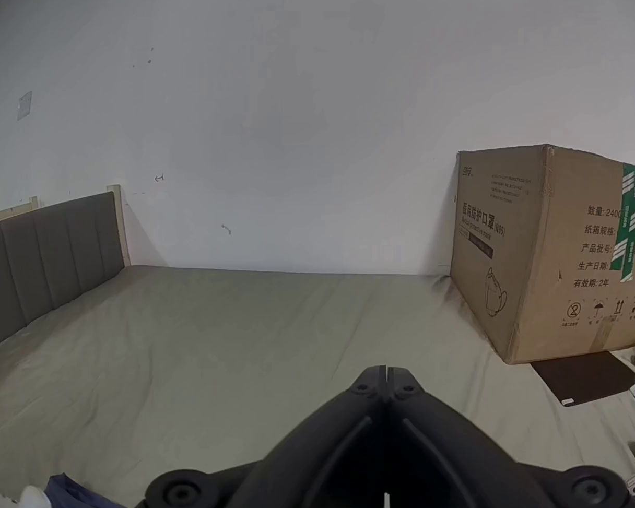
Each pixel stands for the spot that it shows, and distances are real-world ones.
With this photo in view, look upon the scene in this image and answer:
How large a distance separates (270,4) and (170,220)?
1000 millimetres

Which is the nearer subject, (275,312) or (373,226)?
(275,312)

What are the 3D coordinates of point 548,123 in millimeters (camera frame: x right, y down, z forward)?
(916, -545, 878)

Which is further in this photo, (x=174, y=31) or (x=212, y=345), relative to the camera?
(x=174, y=31)

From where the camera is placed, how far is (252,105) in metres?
1.067

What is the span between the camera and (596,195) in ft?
1.337

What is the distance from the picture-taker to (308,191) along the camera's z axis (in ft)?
3.716

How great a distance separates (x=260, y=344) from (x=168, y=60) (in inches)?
48.72

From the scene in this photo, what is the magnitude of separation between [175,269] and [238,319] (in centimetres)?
61.1

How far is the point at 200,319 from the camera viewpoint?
0.833 metres

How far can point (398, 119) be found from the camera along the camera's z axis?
3.274 ft

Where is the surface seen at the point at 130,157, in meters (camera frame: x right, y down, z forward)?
(-0.904, -0.430, 1.209)

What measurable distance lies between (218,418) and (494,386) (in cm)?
54.1

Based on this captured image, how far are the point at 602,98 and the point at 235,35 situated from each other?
1637 millimetres

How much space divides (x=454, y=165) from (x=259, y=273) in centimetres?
87.3

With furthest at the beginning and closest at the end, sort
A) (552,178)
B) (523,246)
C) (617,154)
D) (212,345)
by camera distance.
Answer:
(617,154) → (212,345) → (523,246) → (552,178)

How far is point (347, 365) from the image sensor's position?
0.620 metres

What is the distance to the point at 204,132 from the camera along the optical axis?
1125 millimetres

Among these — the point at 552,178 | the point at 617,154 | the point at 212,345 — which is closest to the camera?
the point at 552,178

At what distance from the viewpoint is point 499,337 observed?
2.009 feet

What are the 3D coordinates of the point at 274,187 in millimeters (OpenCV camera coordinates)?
(-172, -256, 1149)

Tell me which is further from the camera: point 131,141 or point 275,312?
point 131,141

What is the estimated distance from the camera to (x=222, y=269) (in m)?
1.244
